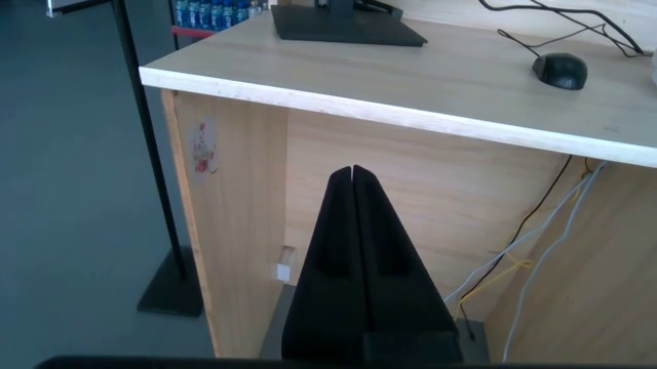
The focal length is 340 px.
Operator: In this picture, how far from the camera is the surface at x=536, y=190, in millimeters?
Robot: ~884 mm
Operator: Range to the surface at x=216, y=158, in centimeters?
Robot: ~47.0 cm
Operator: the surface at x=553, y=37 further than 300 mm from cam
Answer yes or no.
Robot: yes
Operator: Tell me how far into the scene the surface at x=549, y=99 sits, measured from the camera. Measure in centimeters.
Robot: ~37.2 cm
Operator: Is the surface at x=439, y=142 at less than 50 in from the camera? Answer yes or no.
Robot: yes
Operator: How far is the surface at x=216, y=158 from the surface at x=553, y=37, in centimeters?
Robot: ~67.3 cm
